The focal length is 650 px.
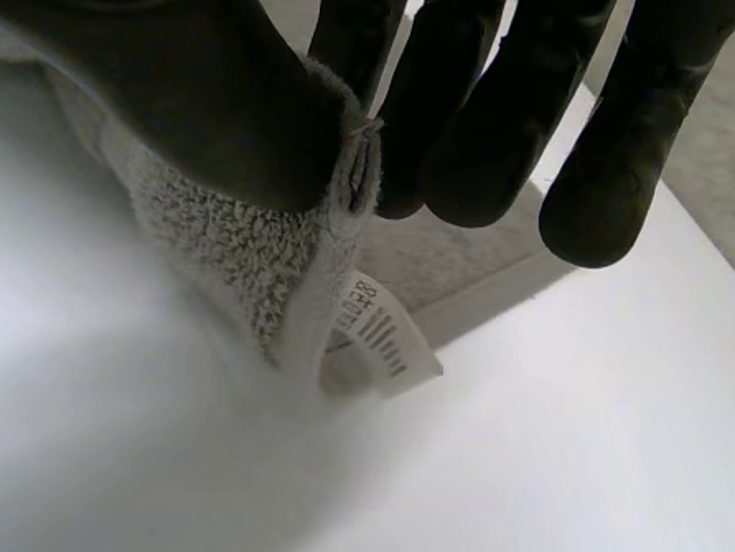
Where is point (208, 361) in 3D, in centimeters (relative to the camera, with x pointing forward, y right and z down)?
(22.1, -5.4, 2.9)

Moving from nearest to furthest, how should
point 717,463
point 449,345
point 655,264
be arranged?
point 449,345, point 717,463, point 655,264

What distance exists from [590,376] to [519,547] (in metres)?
0.126

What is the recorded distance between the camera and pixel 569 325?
0.366m

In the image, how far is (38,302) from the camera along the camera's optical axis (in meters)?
0.201

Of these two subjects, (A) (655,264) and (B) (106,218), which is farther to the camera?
(A) (655,264)

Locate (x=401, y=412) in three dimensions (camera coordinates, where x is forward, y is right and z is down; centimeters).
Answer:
(25.7, 1.4, 5.4)

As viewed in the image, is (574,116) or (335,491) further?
(574,116)

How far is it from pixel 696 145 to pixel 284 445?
55.0 centimetres

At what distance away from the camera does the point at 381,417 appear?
25.0 centimetres

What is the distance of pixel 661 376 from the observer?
0.392 meters

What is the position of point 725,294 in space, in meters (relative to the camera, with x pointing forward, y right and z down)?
(0.550, 0.310, 0.016)

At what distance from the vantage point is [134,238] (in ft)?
0.763

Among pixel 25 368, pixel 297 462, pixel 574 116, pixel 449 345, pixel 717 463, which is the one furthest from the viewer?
pixel 574 116

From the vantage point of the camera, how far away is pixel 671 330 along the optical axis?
438 mm

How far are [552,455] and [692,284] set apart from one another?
0.971 ft

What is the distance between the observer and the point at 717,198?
604 millimetres

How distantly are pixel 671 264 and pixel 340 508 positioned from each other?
0.397m

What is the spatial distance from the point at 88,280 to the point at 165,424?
55mm

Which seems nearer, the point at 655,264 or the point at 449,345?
the point at 449,345

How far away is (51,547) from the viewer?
0.541 ft

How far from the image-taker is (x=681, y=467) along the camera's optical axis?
0.346 metres

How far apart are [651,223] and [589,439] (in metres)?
0.293
